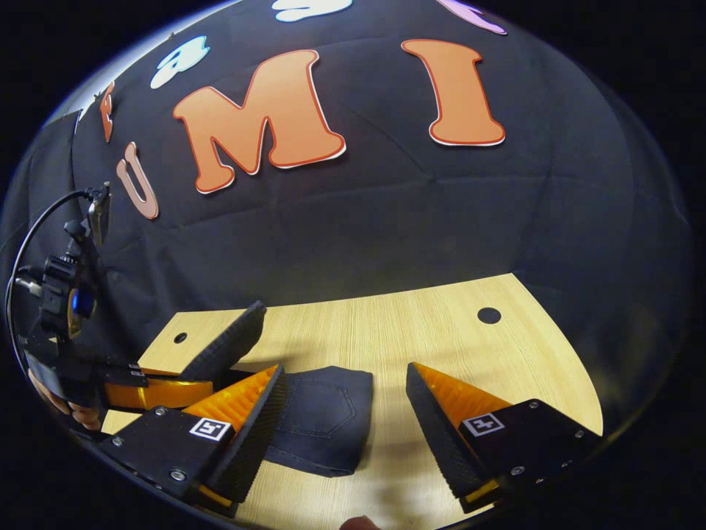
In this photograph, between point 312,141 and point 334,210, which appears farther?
point 334,210

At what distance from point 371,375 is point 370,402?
0.210 feet

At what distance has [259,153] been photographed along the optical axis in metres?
0.378

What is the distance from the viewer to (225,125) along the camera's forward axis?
0.336 m

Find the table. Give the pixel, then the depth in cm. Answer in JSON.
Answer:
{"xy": [456, 346], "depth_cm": 38.9}

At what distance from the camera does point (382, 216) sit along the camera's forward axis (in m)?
0.452

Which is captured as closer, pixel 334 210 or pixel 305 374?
pixel 305 374

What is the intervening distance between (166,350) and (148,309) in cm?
40.3

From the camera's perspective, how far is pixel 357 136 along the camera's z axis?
36.0 cm

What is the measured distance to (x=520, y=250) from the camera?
0.487m

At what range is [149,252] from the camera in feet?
1.873

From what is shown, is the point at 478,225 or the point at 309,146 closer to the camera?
the point at 309,146

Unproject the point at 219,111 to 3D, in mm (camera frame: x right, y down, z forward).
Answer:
(-261, -356, 315)

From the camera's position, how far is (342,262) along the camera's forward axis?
521mm

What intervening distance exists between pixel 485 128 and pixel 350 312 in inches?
21.68

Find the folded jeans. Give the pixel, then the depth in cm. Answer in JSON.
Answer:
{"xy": [323, 416], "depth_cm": 28.0}

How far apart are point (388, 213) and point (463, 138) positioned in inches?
9.23

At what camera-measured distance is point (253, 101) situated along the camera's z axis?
0.311 metres

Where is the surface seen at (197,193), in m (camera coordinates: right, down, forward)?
(-0.356, -0.193, 0.432)
